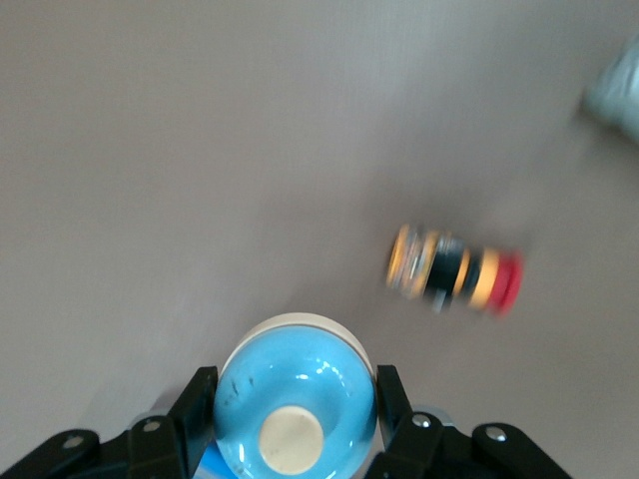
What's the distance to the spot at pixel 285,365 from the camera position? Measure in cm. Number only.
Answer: 12.5
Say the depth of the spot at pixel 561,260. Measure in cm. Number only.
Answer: 25.7
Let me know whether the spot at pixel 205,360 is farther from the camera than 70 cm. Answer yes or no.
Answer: no
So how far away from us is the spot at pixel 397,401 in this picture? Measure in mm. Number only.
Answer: 126
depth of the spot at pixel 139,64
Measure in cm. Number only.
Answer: 25.4
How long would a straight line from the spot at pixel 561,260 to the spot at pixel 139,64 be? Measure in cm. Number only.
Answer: 31.0
